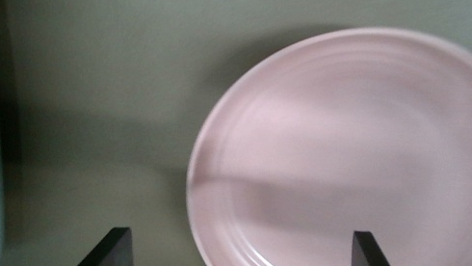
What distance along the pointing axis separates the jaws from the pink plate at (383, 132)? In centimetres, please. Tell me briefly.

The pink plate: 6.5 centimetres.

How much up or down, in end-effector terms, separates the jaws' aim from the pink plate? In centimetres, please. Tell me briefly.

Go 4.3 centimetres up.

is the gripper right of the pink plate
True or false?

false

